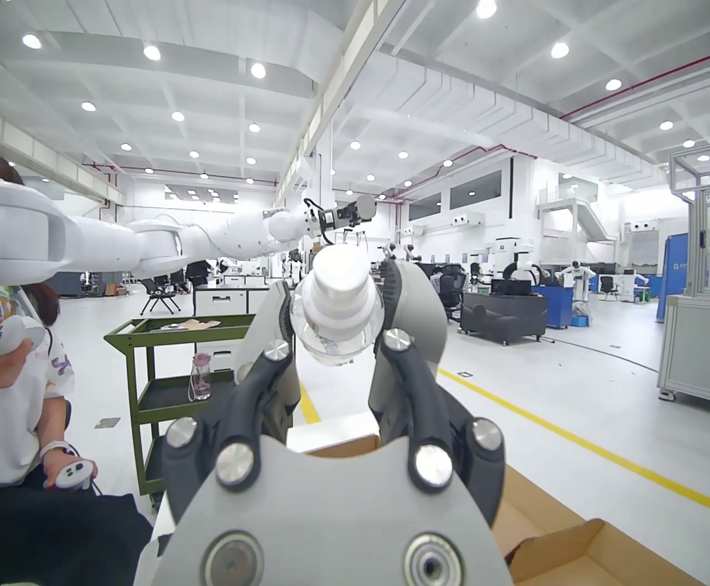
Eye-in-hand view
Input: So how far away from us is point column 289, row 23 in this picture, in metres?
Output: 2.532 metres.
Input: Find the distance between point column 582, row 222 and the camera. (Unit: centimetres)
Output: 513.9 centimetres.
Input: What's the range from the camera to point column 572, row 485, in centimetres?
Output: 109.0 centimetres.
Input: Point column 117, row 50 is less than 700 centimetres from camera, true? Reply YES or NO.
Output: YES.
